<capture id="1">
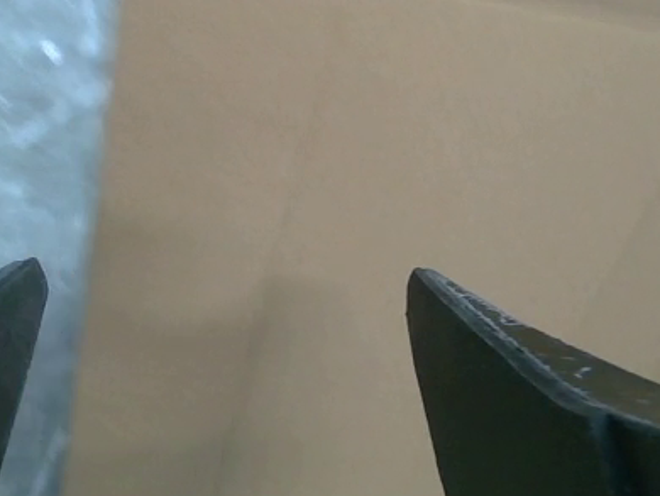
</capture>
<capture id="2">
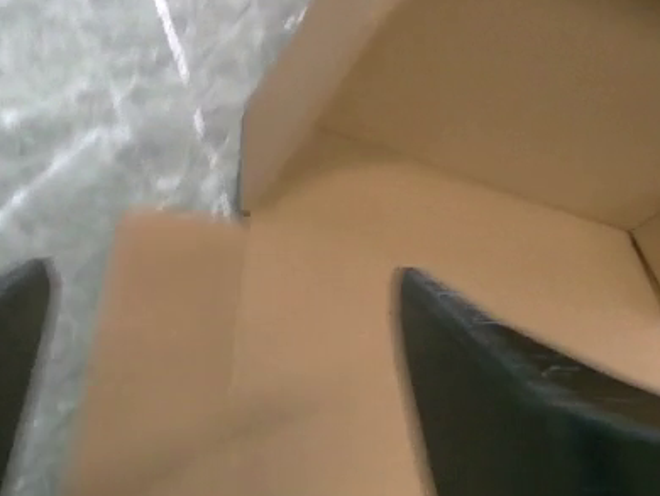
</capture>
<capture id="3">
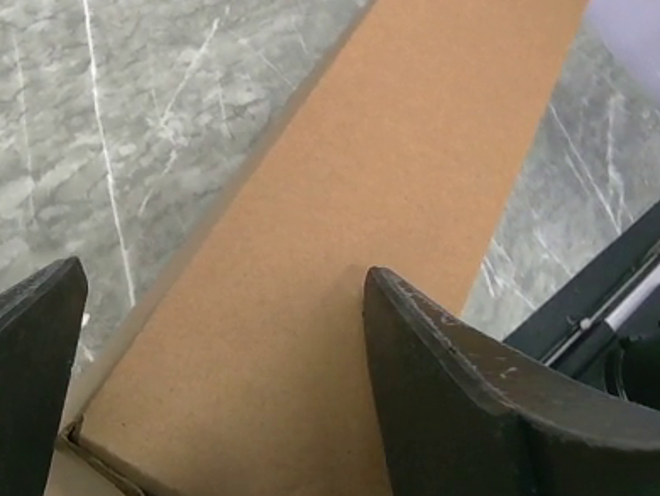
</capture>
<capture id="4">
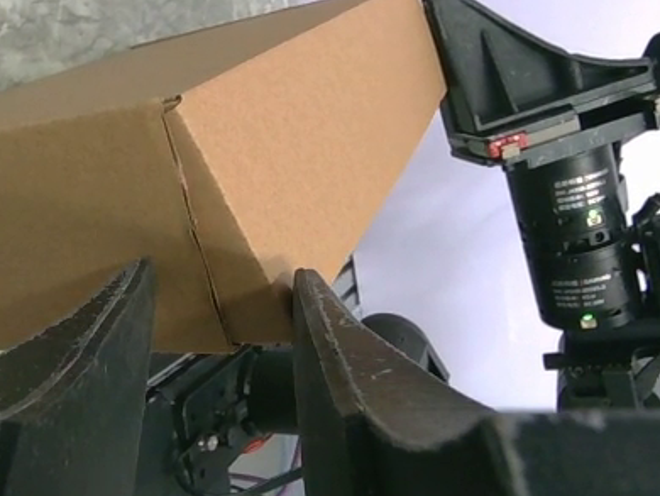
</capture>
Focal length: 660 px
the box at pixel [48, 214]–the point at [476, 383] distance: 68.9 centimeters
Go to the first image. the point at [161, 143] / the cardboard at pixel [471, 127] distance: 10.2 centimeters
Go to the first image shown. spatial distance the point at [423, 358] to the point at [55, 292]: 22.5 centimeters
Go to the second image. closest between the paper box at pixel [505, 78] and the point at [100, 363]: The point at [100, 363]
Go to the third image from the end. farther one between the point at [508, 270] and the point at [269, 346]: The point at [508, 270]
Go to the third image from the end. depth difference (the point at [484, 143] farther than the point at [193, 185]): 4.8 centimeters
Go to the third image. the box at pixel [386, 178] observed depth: 17.5 centimeters
